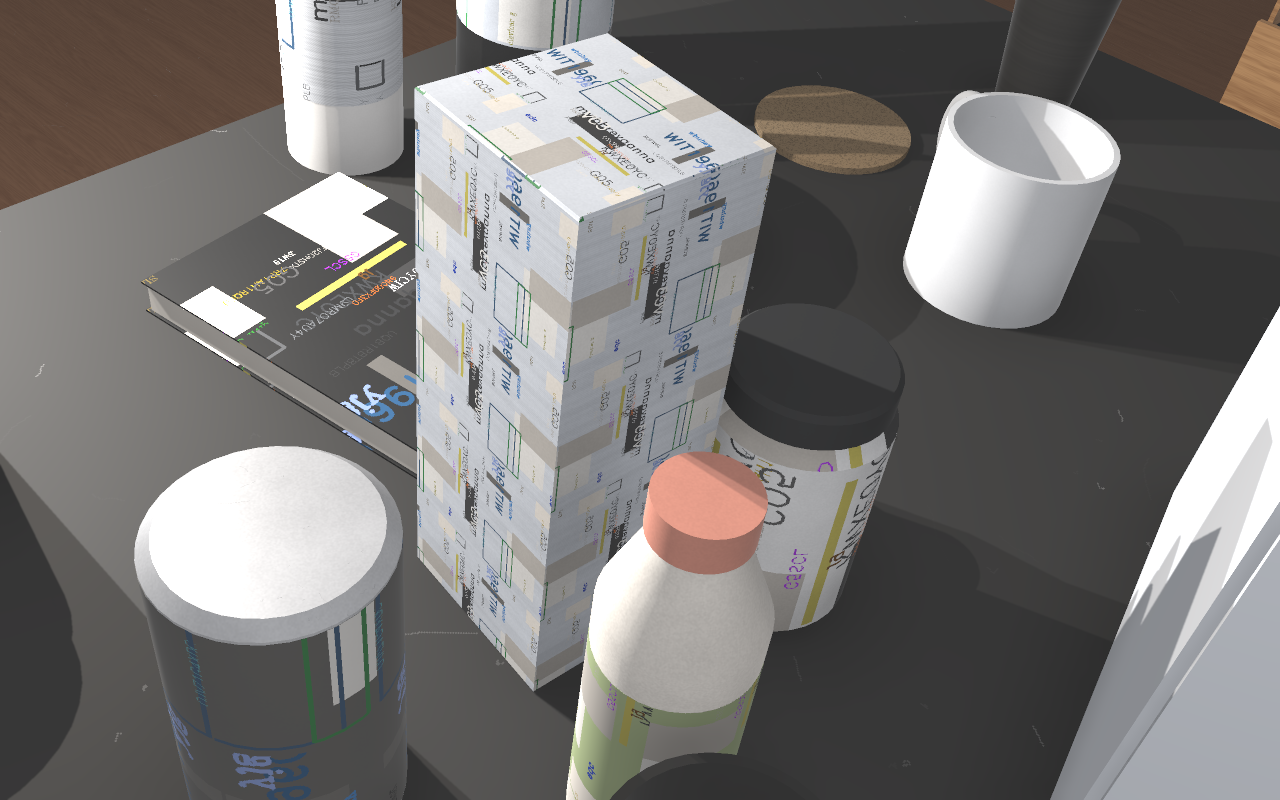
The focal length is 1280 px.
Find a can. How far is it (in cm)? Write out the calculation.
Position in the image: (280, 626)
Endpoints: (149, 626), (404, 621)
Apparent span = sqrt((404 - 149)^2 + (626 - 621)^2) = 255 px
Real span ≈ 6.3 cm
Distance from the camera = focal length * real span / apparent span = 1280 * 6.3 / 255 = 31.6 cm
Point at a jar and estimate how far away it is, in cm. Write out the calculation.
Position in the image: (810, 443)
Endpoints: (712, 450), (878, 485)
Apparent span = sqrt((878 - 712)^2 + (485 - 450)^2) = 170 px
Real span ≈ 5.7 cm
Distance from the camera = focal length * real span / apparent span = 1280 * 5.7 / 170 = 42.9 cm
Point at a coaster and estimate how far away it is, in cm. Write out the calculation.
Position in the image: (832, 129)
Endpoints: (755, 114), (909, 145)
Apparent span = sqrt((909 - 755)^2 + (145 - 114)^2) = 157 px
Real span ≈ 9.0 cm
Distance from the camera = focal length * real span / apparent span = 1280 * 9.0 / 157 = 73.4 cm
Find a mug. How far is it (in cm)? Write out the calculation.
Position in the image: (1003, 218)
Endpoints: (956, 317), (1048, 100)
Apparent span = sqrt((1048 - 956)^2 + (317 - 100)^2) = 236 px
Real span ≈ 11.6 cm
Distance from the camera = focal length * real span / apparent span = 1280 * 11.6 / 236 = 62.9 cm
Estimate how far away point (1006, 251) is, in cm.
59.5
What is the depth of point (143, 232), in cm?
60.4
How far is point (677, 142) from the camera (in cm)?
34.0
